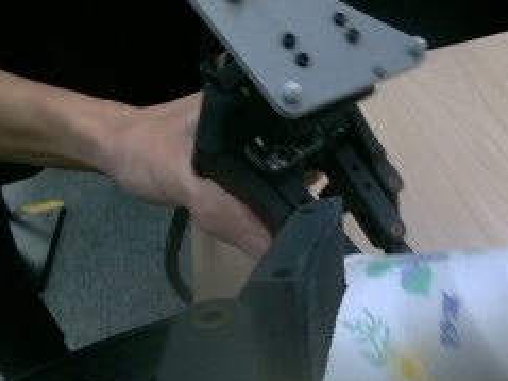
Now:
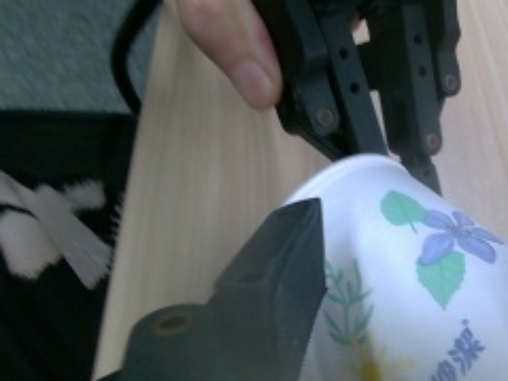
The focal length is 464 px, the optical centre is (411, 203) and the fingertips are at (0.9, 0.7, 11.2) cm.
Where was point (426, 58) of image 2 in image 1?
[367, 176]
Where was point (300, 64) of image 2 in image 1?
[275, 222]
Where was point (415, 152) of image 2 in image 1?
[389, 241]
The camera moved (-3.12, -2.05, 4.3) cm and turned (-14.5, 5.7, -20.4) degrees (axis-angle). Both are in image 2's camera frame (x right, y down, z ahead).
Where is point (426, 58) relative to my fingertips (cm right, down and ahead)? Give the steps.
In image 1: (367, 176)
Lens distortion: small
With the camera's turn undone = (367, 176) rotated by (14.5, -5.7, 20.4) degrees = (352, 32)
Parallax in x = 352 - 426 = -74 px
Pixels from centre = 352 - 411 = -59 px
Depth = (focal length × move right - pixels from centre × move ahead) / parallax = (464 × (-3.12) - (-59) × 4.3) / (-74) = (-1447.68 - (-253.7)) / (-74) = -1193.98 / (-74) = 16.1 cm
Right of the camera = (x - centre x) × depth / focal length = (426 - 411) × 16.1 / 464 = 0.5 cm
Down from the camera = (y - centre y) × depth / focal length = (58 - 203) × 16.1 / 464 = -5.0 cm
Offset = (right, down, depth) - fingertips = (0.5, -5.0, 16.1) - (0.9, 0.7, 11.2) = (-0.4, -5.7, 4.9) cm
Is that point where the fingertips would close? no
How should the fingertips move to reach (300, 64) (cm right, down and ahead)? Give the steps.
In image 1: (275, 222)
Lens distortion: small
With the camera's turn undone = (275, 222) rotated by (14.5, -5.7, 20.4) degrees = (242, 43)
Parallax in x = 242 - 300 = -58 px
Pixels from centre = 242 - 411 = -169 px
Depth = (focal length × move right - pixels from centre × move ahead) / parallax = (464 × (-3.12) - (-169) × 4.3) / (-58) = (-1447.68 - (-726.7)) / (-58) = -720.98 / (-58) = 12.4 cm
Right of the camera = (x - centre x) × depth / focal length = (300 - 411) × 12.4 / 464 = -3.0 cm
Down from the camera = (y - centre y) × depth / focal length = (64 - 203) × 12.4 / 464 = -3.7 cm
Offset = (right, down, depth) - fingertips = (-3.0, -3.7, 12.4) - (0.9, 0.7, 11.2) = (-3.9, -4.4, 1.2) cm
Is that point where the fingertips would close? no
